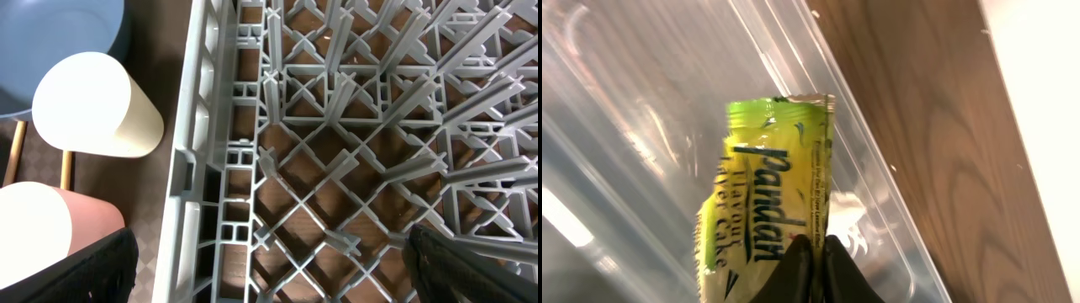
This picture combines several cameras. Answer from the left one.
What's the spacing between the jaw tips and the grey rack at (211, 126) in centimetres? Reply in plain English.
Answer: The straight-line distance between the gripper tips and the grey rack at (211, 126) is 13.8 cm.
